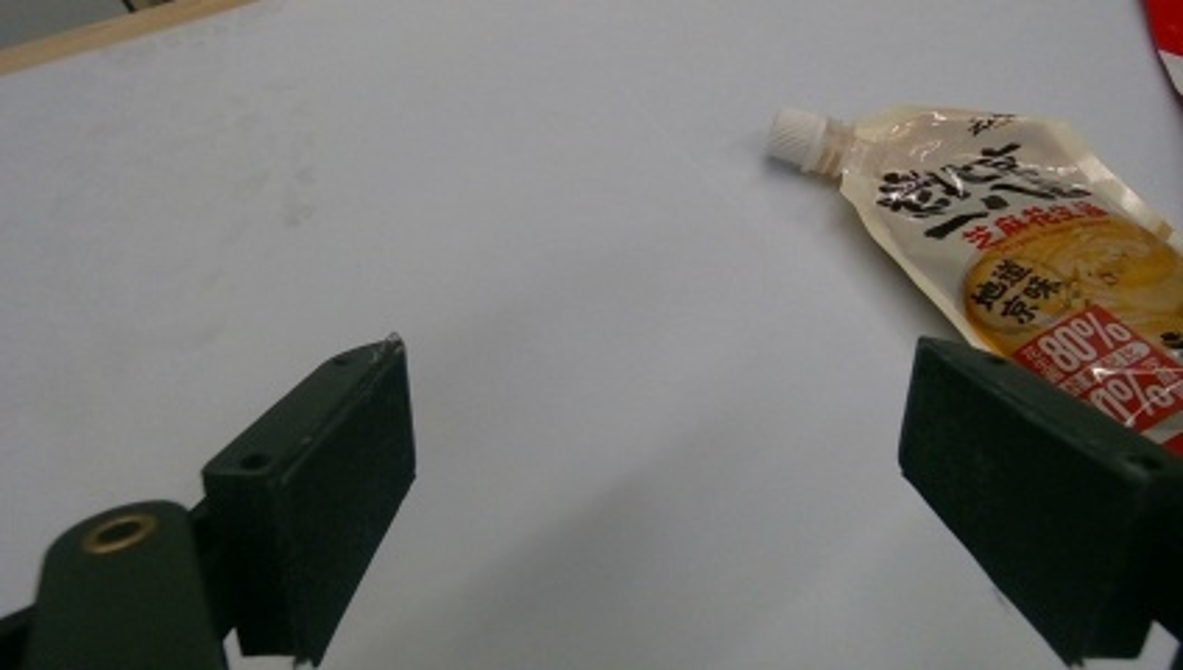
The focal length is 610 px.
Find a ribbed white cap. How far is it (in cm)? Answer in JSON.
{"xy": [799, 127], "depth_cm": 20.6}
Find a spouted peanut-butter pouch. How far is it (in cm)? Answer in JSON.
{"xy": [1019, 233], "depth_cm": 17.2}
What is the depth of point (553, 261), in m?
0.198
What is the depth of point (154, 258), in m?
0.208
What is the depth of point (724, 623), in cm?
13.1
